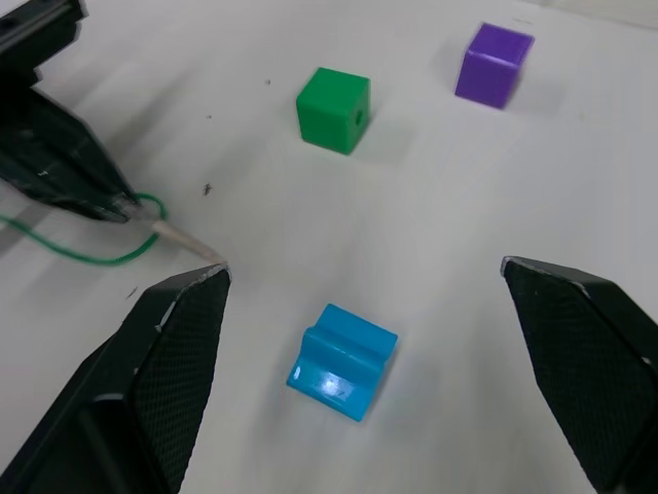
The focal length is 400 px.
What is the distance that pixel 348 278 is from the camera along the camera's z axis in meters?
0.180

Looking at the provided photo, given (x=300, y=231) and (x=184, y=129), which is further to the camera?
(x=184, y=129)

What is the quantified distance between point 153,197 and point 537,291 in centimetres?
18.9

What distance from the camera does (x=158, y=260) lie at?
0.192 metres

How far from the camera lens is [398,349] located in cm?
16.2

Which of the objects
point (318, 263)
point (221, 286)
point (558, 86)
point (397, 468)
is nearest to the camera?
point (221, 286)

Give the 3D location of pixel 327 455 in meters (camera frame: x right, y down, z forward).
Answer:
(-0.001, 0.077, 0.145)

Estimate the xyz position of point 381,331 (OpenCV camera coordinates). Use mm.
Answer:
(20, 33, 151)

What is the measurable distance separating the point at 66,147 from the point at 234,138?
9.9cm

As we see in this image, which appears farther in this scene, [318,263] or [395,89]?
[395,89]

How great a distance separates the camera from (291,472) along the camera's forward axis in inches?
5.64

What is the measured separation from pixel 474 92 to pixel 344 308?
0.484ft

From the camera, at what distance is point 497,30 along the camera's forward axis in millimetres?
218

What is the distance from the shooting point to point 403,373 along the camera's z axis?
0.515 feet

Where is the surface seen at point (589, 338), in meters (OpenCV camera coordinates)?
(0.046, 0.017, 0.070)

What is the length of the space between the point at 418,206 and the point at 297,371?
0.098m

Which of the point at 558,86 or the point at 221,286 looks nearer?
the point at 221,286

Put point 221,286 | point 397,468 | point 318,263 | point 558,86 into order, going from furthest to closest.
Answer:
point 558,86 > point 318,263 > point 397,468 > point 221,286

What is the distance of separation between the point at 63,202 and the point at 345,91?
0.141 metres

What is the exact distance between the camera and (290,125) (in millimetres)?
234

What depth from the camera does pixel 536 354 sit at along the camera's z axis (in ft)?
0.290

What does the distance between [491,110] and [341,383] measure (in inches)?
6.82

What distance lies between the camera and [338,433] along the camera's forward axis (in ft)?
0.488
